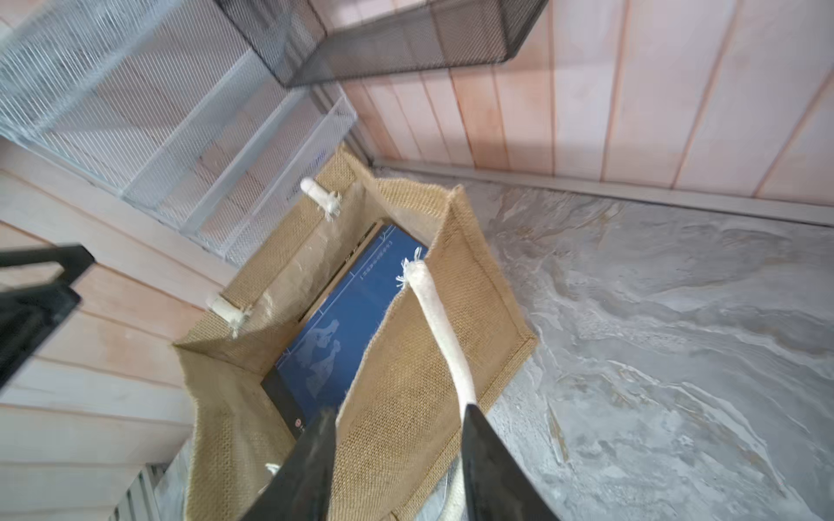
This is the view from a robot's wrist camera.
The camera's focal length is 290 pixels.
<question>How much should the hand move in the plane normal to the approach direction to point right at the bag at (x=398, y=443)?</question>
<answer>0.1 in left, 5.3 in down.</answer>
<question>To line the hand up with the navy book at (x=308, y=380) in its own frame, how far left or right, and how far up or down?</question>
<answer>3.6 in left, 5.4 in down.</answer>
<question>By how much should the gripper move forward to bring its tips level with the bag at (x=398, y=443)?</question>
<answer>3.1 in.</answer>
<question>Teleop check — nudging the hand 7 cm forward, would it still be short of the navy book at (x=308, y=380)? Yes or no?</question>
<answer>Yes.</answer>
